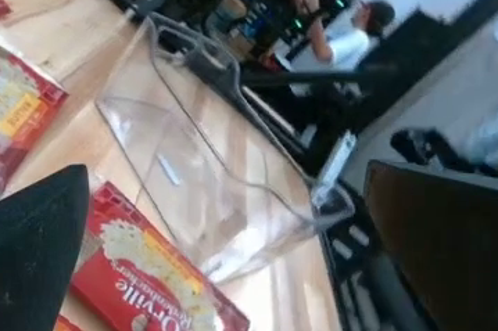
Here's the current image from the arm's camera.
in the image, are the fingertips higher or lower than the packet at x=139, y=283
higher
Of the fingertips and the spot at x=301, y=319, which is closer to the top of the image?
the fingertips
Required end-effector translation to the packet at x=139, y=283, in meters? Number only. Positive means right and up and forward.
[-0.040, -0.156, 0.142]
